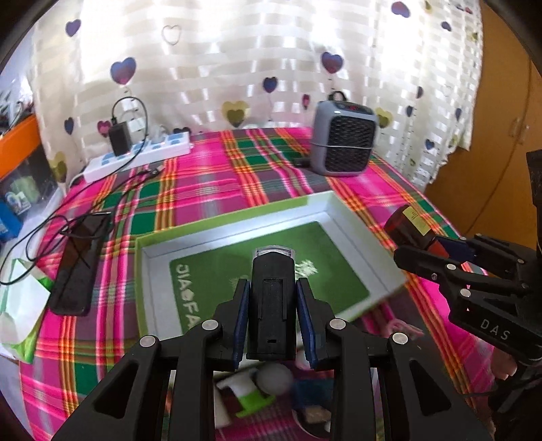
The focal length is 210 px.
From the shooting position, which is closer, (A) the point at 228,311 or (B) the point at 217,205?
(A) the point at 228,311

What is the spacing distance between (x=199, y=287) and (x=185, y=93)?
42.2cm

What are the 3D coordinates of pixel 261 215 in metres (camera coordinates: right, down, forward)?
(-0.011, -0.017, 0.234)

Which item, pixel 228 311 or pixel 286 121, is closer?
pixel 228 311

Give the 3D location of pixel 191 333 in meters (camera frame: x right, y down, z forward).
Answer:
(-0.030, 0.039, 0.069)

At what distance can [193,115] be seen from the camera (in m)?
0.419

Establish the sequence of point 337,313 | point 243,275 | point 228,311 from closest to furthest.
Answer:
point 228,311 → point 337,313 → point 243,275

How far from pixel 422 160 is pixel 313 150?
73.9 centimetres

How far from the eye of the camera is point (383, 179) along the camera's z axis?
36.8 centimetres

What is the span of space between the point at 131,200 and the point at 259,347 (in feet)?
0.985

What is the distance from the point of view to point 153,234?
190 mm

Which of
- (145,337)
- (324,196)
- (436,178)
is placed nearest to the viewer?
(145,337)

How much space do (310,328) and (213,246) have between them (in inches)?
6.70

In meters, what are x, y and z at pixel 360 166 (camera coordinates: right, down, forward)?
(0.156, -0.111, 0.330)

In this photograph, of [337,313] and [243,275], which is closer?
[337,313]

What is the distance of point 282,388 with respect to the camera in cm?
12.2

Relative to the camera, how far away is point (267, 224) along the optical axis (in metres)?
0.247

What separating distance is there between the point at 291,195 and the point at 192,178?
0.163m

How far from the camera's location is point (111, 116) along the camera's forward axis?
1.087 ft

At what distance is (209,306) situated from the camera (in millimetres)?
178

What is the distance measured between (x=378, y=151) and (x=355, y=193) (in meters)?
0.489

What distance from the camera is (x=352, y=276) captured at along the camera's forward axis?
211 mm

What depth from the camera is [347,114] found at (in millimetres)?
263
